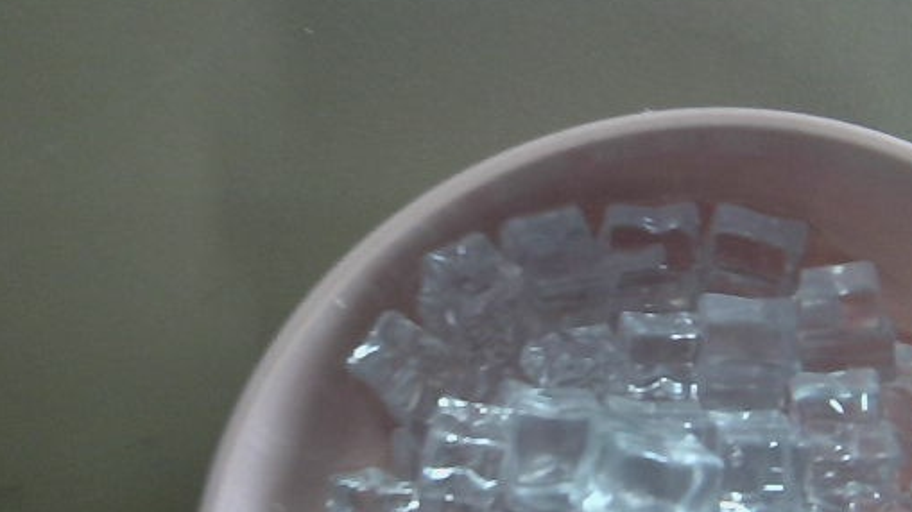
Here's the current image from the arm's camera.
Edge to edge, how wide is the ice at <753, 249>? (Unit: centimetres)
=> 2.3 centimetres
